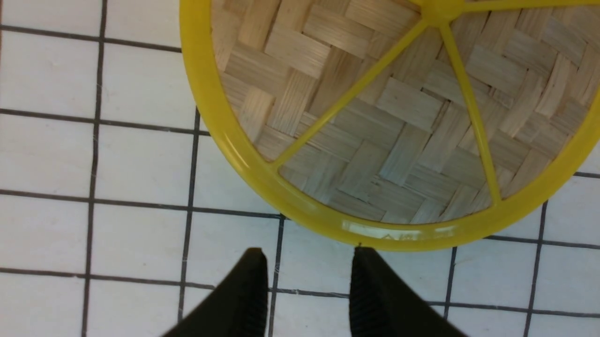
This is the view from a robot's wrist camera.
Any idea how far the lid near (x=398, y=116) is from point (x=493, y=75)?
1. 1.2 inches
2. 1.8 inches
2. 1.8 inches
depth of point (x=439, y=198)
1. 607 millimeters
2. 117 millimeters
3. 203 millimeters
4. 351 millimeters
3. 203 millimeters
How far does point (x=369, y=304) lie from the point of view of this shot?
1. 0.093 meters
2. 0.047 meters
1. 0.093 meters
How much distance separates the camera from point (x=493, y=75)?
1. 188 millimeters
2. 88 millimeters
1. 188 millimeters
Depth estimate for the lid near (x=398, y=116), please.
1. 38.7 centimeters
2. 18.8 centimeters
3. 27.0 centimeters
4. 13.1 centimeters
2. 18.8 centimeters
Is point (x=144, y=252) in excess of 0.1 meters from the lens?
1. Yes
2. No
1. Yes
